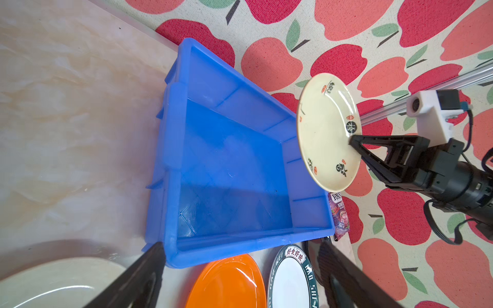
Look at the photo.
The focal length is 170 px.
**Question:** Which side edge of the frame is the white plate at (327, 117) closest to: right or left?
**Answer:** right

**Question:** Is it false that the white plate at (327, 117) sits left of the photo's centre?
**Answer:** yes

